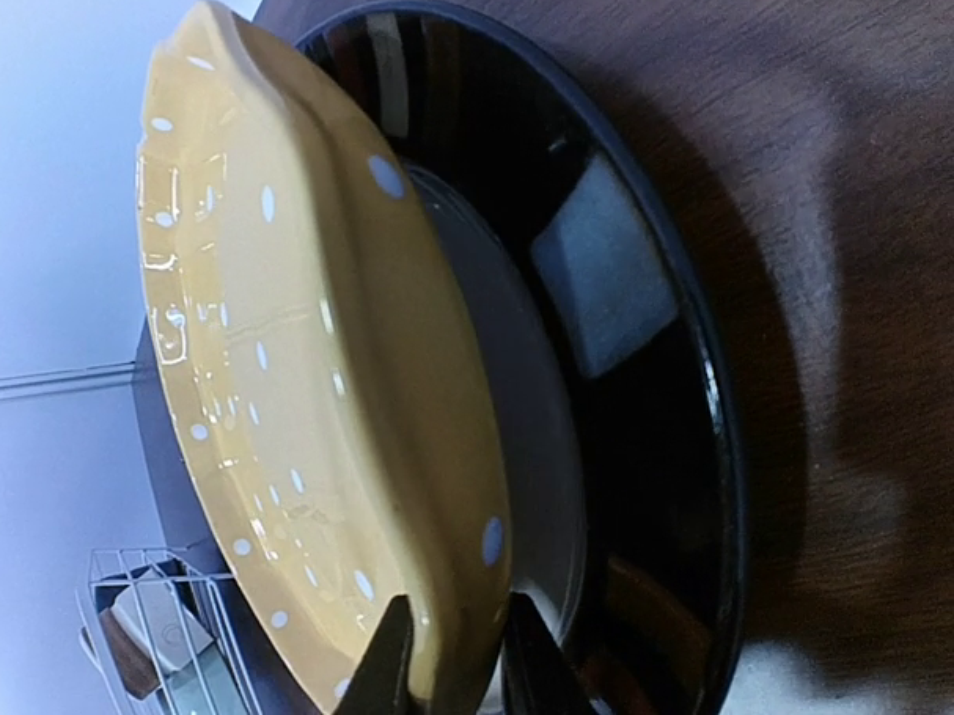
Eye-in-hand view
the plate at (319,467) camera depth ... 13.6 centimeters
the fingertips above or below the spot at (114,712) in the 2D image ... above
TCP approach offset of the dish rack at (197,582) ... 16.0 centimeters
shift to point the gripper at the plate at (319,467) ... left: 3.9 centimeters / up: 0.0 centimeters
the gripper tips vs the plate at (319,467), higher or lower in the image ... lower
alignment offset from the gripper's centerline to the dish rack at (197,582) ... left: 18.8 centimeters / down: 20.3 centimeters
